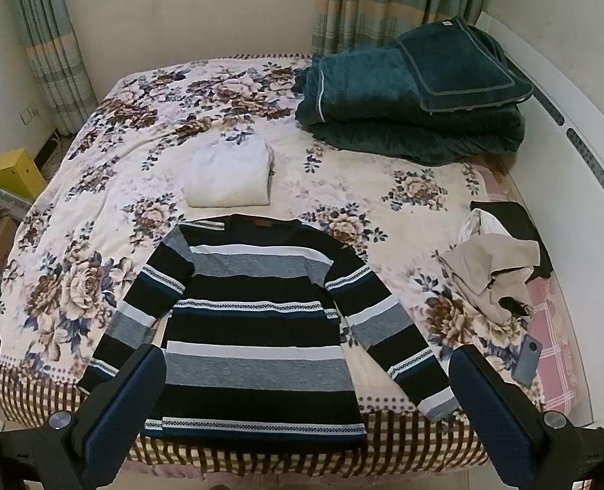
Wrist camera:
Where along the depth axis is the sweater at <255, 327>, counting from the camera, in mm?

754 mm

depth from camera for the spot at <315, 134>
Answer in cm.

114.3 cm

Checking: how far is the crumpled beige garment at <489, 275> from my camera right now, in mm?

795 mm

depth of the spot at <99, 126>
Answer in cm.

121.4 cm

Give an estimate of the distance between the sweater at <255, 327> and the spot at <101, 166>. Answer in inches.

33.7 in

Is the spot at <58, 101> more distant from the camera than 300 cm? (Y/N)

N

